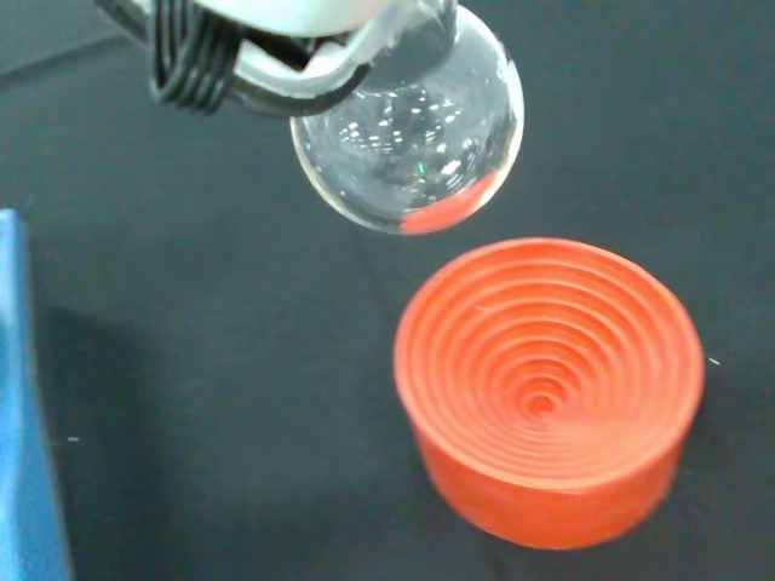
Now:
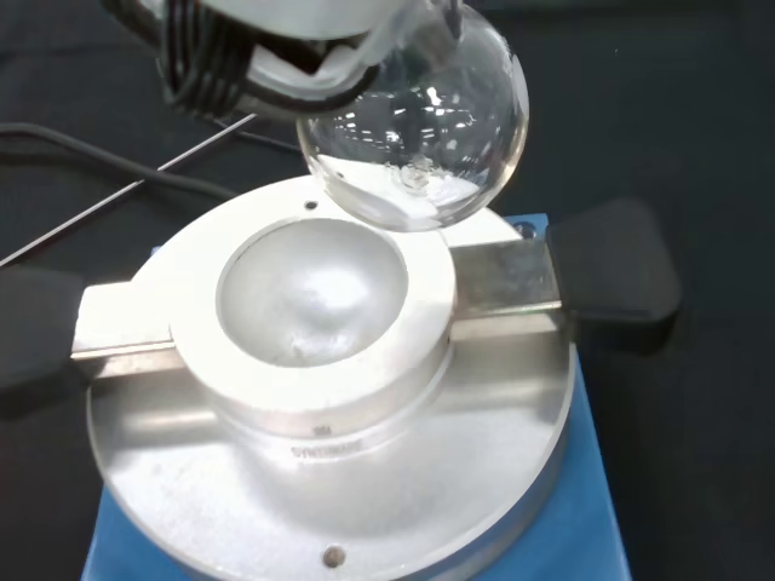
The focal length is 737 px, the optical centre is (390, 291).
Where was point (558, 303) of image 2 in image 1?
out of view
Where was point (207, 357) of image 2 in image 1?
out of view
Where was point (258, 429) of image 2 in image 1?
out of view
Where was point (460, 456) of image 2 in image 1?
out of view
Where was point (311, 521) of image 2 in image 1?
out of view
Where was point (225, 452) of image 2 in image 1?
out of view
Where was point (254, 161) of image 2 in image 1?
out of view
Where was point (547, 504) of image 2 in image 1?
out of view
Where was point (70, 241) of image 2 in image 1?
out of view
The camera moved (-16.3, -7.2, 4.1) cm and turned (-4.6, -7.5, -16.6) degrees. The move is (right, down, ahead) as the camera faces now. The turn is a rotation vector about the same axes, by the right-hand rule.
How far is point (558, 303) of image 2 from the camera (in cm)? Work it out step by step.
Same point in image 1: out of view, so can't triangulate
Depth by eye ≈ 19.4 cm
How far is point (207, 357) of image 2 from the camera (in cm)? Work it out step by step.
Same point in image 1: out of view, so can't triangulate
Depth by eye ≈ 19.0 cm
